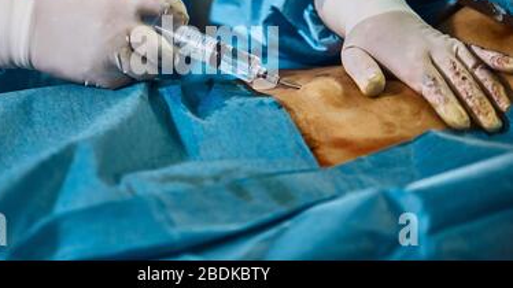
(1) Find the true width of the syringe. Answer in cm. Number only.
Solution: 2.2
(2) Find the distance between the syringe and the camera. Answer in cm. Number only.
Solution: 87.7
(3) How far is the white latex glove at (59,29) from me, looking through this camera in cm? Number only.
Solution: 87.6
(4) How far off is the syringe at (222,56) from the white latex glove at (59,29) in cm? Number only.
Solution: 13.0
